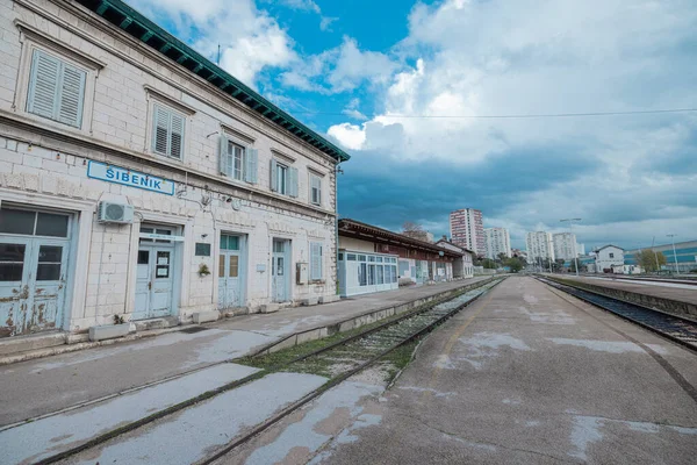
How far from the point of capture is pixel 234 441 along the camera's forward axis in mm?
2934

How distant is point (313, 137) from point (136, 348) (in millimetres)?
11676

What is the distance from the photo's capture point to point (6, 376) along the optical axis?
4910 mm

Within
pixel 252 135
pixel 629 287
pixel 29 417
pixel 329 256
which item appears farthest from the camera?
pixel 629 287

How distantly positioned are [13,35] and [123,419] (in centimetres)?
826

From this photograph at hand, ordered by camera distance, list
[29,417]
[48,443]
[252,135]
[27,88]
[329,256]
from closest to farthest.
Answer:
[48,443] → [29,417] → [27,88] → [252,135] → [329,256]

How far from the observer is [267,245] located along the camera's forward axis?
1254 cm

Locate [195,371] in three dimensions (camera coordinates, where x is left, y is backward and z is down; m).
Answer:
(2.46, -5.05, 2.23)

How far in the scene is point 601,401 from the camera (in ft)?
12.6

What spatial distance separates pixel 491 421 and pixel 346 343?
14.3 feet

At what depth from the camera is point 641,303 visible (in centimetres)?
1620

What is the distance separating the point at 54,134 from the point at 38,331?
4277mm

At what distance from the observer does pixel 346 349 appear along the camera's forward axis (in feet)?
22.4

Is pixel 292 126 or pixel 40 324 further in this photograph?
pixel 292 126

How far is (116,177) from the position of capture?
26.2 feet

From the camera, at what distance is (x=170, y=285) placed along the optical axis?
9406 millimetres

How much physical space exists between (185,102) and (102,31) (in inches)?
96.4

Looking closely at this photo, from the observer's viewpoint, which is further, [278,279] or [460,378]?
[278,279]

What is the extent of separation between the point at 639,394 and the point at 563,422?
161 cm

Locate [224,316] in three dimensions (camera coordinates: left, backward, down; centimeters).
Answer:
(411, -1042, 280)

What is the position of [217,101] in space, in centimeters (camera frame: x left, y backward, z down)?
(460, -1104, -460)

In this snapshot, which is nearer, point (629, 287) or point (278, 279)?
point (278, 279)

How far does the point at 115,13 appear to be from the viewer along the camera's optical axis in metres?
8.13
